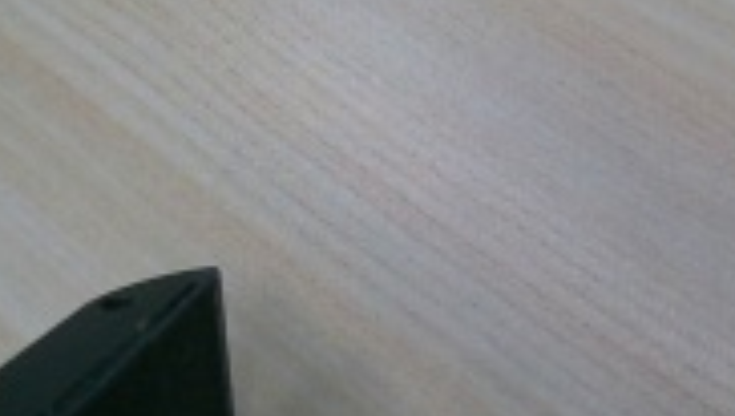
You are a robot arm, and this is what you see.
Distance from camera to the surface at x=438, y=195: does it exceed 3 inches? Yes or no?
Yes
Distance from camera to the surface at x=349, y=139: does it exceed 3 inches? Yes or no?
Yes
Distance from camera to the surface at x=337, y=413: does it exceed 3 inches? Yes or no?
Yes
